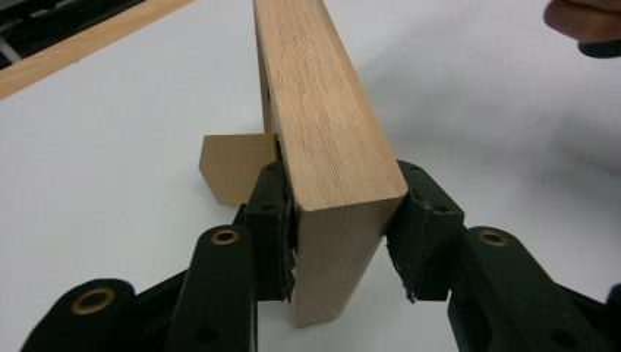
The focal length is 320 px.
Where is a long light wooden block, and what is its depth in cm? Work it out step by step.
Position in the image: (343, 173)
Endpoints: (284, 162), (389, 147)
Size in pixels = sqrt((389 - 284)**2 + (162 - 147)**2) = 106 px
True size ~ 2.4 cm
Distance = focal length * true size / size in pixels = 320 * 2.4 / 106 = 7.2 cm
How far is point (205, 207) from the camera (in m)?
0.212
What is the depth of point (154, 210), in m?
0.213
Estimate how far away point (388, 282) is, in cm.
17.7
